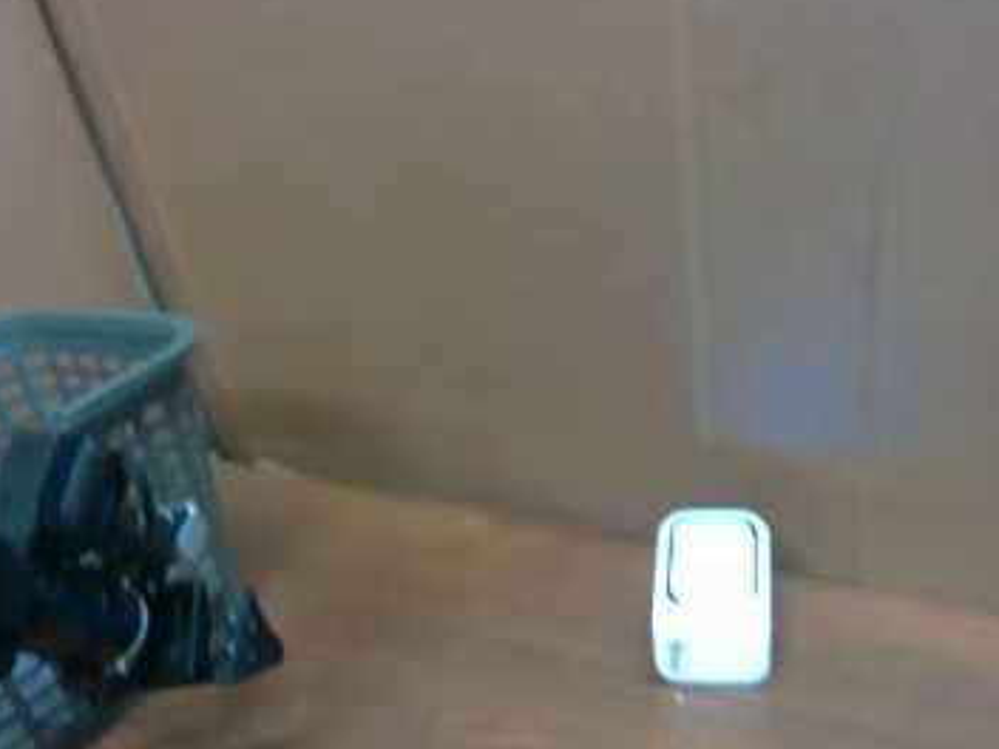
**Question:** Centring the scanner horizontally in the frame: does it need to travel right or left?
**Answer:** left

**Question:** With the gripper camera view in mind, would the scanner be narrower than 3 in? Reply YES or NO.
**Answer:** NO

